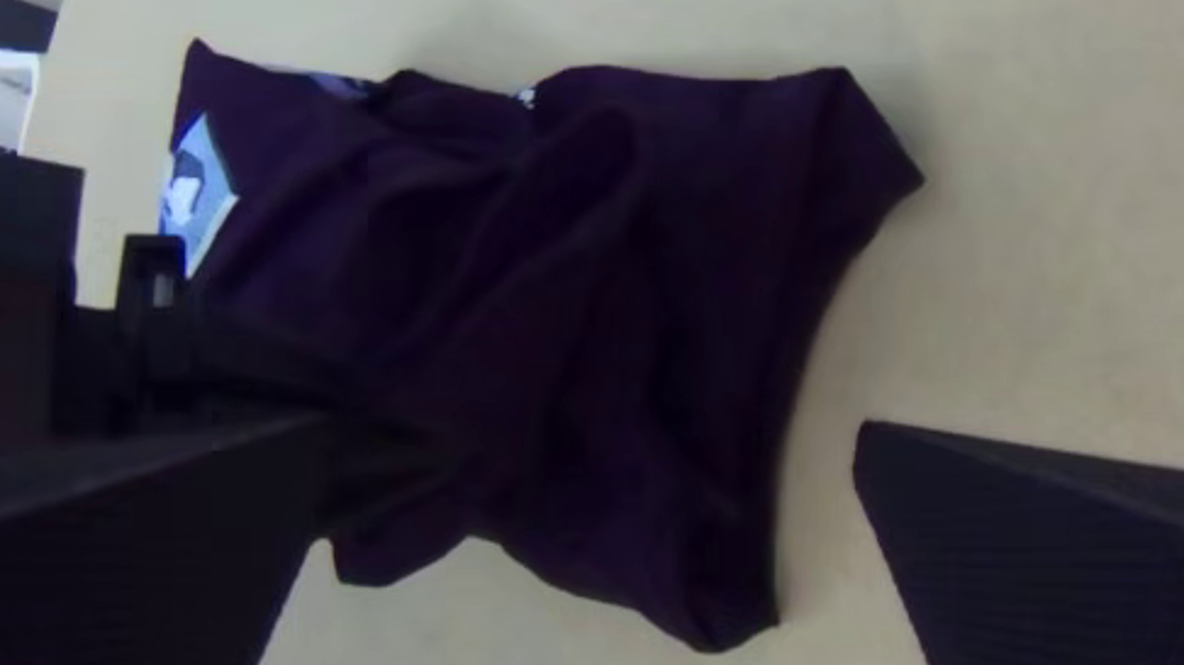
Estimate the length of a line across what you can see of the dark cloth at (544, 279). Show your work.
True size ≈ 18.9 cm
Opposite edges: (533, 569), (552, 80)
Size in pixels = √((552 − 533)² + (569 − 80)²) = 489 px
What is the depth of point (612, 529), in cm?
26.9
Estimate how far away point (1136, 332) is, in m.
0.23
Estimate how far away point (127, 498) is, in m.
0.06
